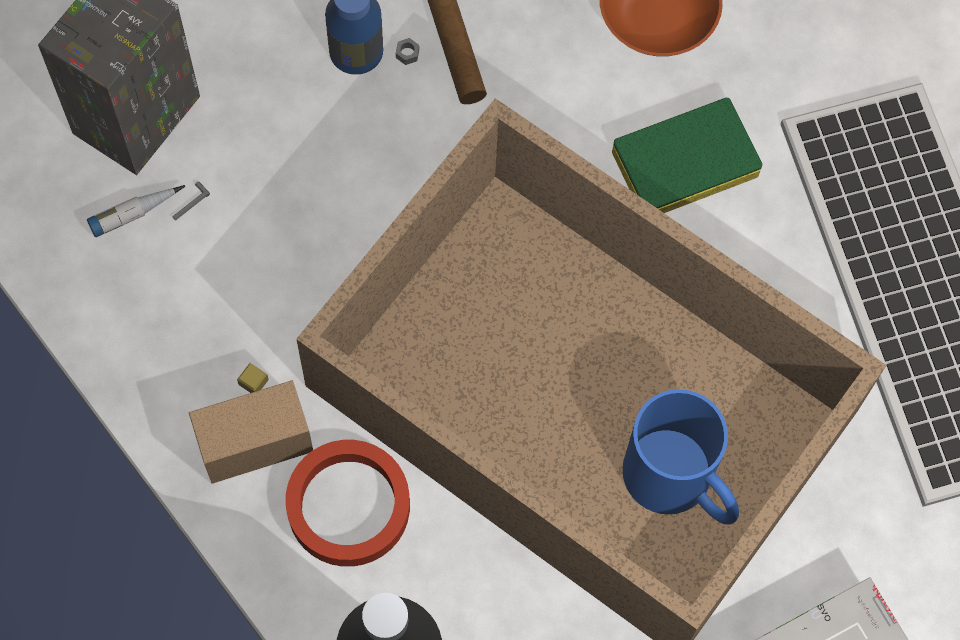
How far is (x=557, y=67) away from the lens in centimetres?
185.5

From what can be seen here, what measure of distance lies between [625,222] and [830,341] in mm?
194

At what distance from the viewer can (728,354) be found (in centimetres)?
176.4

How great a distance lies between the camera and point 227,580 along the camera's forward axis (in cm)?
169.5

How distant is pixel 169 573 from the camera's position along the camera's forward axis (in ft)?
8.678

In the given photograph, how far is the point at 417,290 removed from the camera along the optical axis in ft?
5.835

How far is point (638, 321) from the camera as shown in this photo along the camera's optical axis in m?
1.772

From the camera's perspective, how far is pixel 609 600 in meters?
1.671

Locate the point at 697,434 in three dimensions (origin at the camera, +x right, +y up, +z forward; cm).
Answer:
(17.7, -9.3, 171.5)

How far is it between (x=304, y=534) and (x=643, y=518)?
0.276 meters

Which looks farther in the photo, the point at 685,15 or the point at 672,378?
the point at 685,15

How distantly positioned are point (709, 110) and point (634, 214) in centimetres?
18.0

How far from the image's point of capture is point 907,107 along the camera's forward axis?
1.829 meters

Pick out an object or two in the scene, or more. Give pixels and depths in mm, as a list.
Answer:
- box (251, 431): 1673 mm

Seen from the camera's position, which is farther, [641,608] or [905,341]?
[905,341]

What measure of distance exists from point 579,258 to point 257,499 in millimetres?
340

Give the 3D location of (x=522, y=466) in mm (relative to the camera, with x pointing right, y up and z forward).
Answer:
(35, -120, 1728)

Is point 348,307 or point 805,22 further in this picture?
point 805,22
